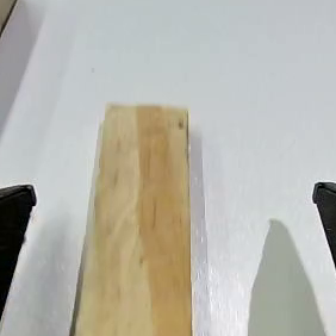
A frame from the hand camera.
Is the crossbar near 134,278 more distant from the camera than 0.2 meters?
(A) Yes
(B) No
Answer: (B)
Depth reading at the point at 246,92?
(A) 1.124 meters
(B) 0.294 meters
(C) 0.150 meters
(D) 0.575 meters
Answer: (C)
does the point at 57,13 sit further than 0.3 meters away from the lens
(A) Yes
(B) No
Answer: (B)
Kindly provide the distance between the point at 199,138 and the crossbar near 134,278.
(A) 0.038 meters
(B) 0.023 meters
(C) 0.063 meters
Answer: (C)
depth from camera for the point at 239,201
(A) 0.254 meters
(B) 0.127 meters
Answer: (B)
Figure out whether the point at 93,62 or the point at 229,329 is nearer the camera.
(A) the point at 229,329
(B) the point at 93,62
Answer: (A)
